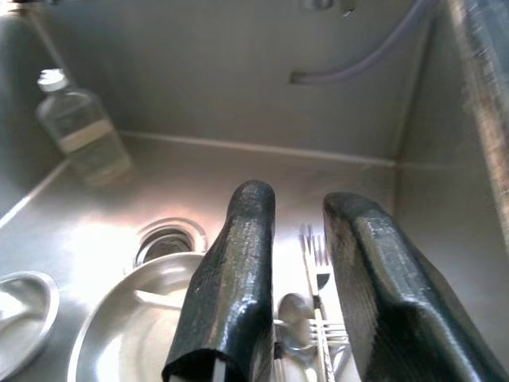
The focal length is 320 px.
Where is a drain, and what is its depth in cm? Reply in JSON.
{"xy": [168, 239], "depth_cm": 41.7}
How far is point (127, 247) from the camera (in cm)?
42.2
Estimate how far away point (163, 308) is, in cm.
33.2
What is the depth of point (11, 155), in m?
0.458
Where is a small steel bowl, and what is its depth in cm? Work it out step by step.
Position in the image: (20, 305)
Endpoints: (29, 271), (29, 360)
Apparent size = 360 − 271 = 89 px
Actual size ≈ 9.3 cm
Distance from the camera = focal length × actual size ÷ apparent size = 320 × 9.3 ÷ 89 = 33.4 cm
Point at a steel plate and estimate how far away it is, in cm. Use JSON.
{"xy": [136, 335], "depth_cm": 32.0}
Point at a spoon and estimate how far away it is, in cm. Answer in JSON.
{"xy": [293, 314], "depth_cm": 31.7}
